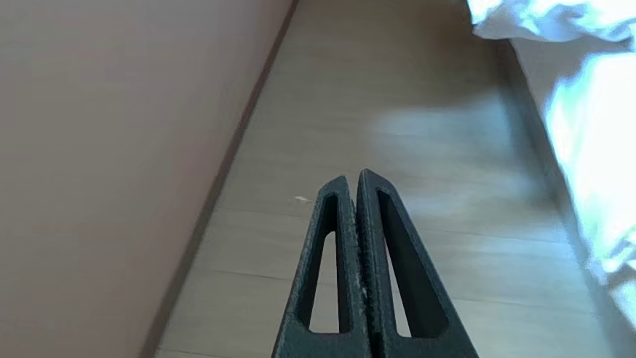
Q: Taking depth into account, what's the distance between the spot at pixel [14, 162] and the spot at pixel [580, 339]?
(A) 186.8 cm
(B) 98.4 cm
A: B
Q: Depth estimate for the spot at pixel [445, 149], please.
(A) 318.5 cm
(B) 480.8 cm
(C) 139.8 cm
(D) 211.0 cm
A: C
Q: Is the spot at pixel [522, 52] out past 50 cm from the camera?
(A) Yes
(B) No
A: A
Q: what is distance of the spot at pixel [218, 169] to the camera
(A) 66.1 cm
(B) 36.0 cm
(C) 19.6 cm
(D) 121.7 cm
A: D
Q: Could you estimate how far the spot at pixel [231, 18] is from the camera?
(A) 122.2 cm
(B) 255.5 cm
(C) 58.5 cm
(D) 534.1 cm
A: A
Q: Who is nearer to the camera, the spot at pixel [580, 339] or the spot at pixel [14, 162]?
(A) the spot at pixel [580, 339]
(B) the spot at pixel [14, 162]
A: B
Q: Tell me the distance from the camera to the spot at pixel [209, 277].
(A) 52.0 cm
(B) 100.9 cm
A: B
